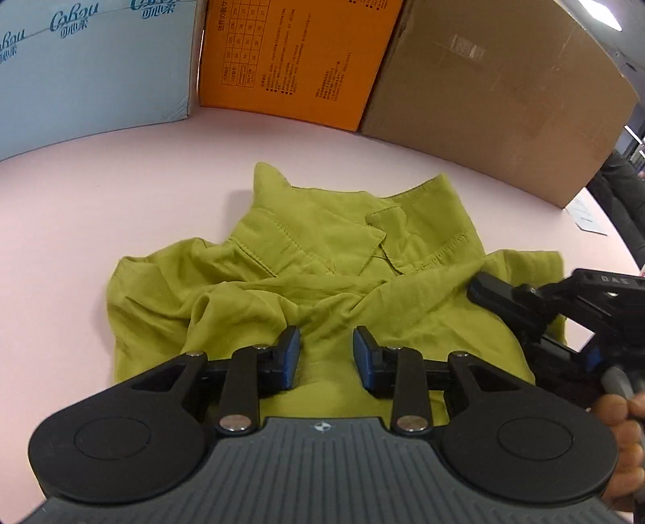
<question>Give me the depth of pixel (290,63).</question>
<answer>Seen from the camera, pixel (290,63) lies at a depth of 10.1 inches.</answer>
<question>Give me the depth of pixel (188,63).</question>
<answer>Seen from the camera, pixel (188,63) lies at a depth of 8.6 inches.</answer>
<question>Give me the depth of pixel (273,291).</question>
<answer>Seen from the camera, pixel (273,291) lies at a depth of 6.3 inches.</answer>
